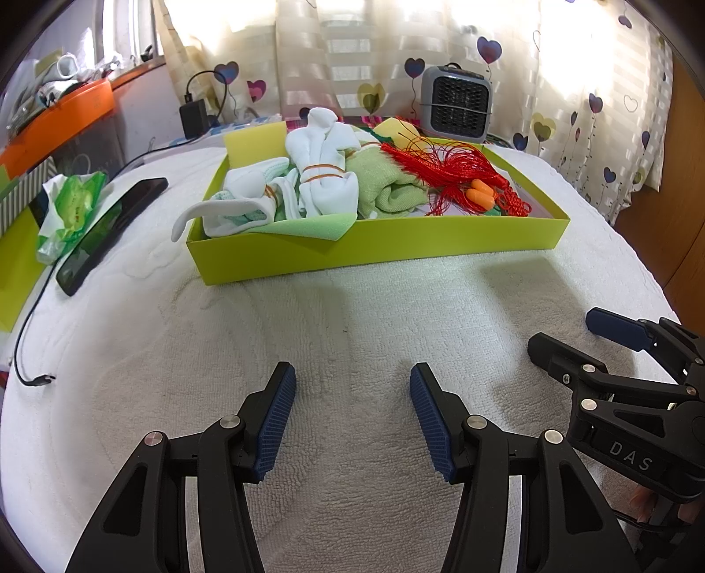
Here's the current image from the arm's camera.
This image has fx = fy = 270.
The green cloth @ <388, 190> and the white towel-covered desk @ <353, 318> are 0.088 m apart.
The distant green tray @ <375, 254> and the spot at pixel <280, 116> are 0.394 m apart.
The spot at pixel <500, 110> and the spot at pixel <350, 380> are 0.644 m apart.
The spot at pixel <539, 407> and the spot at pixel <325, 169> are 0.191 m apart.
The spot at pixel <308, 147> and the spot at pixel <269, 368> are 0.145 m apart.
